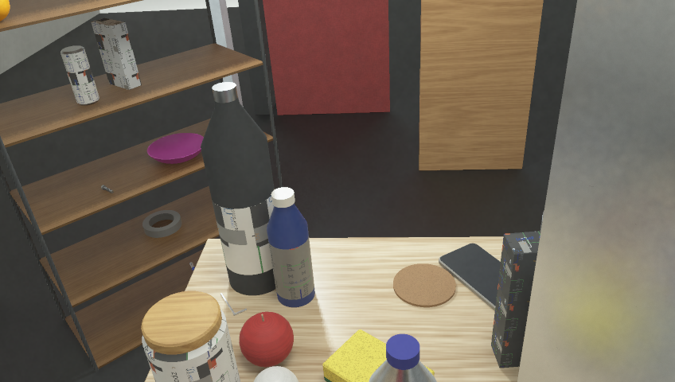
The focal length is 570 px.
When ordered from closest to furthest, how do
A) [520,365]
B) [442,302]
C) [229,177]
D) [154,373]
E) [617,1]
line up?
[617,1], [154,373], [520,365], [229,177], [442,302]

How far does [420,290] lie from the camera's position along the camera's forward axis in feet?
2.684

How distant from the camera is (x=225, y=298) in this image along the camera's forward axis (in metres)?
0.833

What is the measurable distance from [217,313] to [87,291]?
3.467ft

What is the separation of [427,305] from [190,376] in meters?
0.348

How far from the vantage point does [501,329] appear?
0.676 m

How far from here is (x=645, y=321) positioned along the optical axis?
424mm

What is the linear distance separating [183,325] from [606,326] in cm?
40.3

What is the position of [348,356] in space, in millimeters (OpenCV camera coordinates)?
(13, 203, 690)

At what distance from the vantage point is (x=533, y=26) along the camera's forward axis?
2041 mm

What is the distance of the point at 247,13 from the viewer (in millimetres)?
2710

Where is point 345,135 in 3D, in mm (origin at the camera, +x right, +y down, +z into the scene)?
(36, -267, 2725)

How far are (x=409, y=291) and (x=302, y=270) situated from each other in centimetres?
16.1

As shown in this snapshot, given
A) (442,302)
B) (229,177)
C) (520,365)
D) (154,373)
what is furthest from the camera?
(442,302)

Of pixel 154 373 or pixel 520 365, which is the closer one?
pixel 154 373

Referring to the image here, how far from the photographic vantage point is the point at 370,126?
2797 millimetres

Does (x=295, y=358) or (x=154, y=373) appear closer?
(x=154, y=373)

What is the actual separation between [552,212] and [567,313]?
0.314ft

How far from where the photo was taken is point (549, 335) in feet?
1.860

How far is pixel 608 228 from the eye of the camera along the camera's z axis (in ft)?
1.461

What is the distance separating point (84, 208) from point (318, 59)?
5.367ft

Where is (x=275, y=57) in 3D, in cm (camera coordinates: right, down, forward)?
(-30.6, -66.2, 280.7)

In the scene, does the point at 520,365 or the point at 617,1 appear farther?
the point at 520,365
